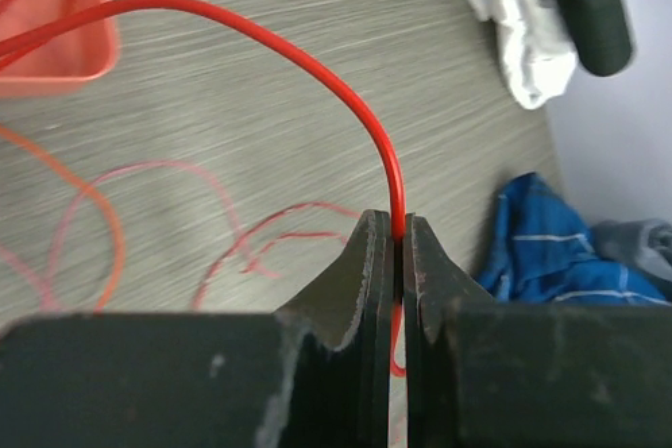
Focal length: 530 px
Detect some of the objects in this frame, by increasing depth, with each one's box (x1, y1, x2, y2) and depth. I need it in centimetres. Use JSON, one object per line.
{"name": "pink cable", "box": [46, 161, 277, 285], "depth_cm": 25.7}
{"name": "blue cloth", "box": [476, 173, 668, 305], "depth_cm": 44.5}

